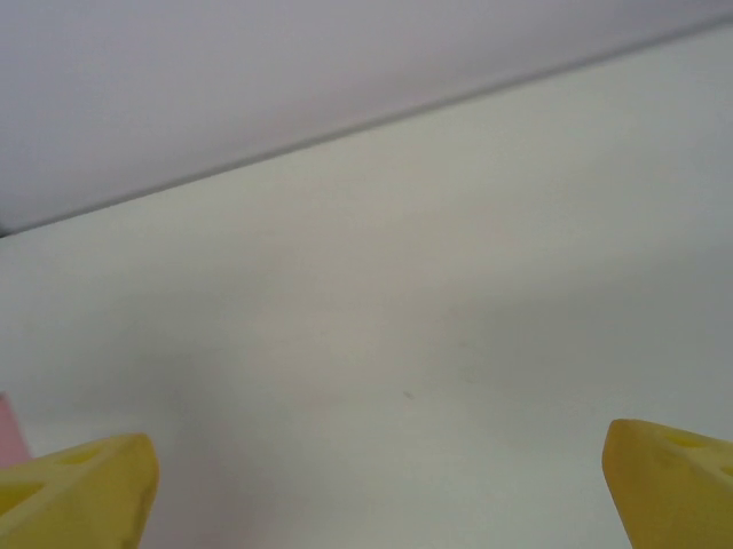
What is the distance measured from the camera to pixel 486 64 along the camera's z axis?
18.60 inches

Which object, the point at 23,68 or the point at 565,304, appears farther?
the point at 23,68

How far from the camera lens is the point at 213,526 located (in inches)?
12.33

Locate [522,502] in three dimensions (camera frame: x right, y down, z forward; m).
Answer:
(0.089, 0.133, 0.258)

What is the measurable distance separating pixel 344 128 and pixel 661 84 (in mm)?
330

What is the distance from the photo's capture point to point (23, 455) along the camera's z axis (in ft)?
1.363

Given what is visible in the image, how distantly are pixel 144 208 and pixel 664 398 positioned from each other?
1.996 feet

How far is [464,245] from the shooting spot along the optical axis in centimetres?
37.9

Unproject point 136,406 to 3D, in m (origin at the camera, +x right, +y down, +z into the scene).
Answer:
(-0.210, 0.120, 0.401)

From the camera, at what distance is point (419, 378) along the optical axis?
0.325m

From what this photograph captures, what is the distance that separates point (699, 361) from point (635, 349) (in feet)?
0.111

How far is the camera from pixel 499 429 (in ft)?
0.936

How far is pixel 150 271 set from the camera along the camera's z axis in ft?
1.688

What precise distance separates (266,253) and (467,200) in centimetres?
20.8

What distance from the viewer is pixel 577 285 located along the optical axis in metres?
0.323

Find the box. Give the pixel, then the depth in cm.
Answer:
(6, 423), 44.9 cm

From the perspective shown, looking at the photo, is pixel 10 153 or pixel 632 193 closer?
pixel 632 193
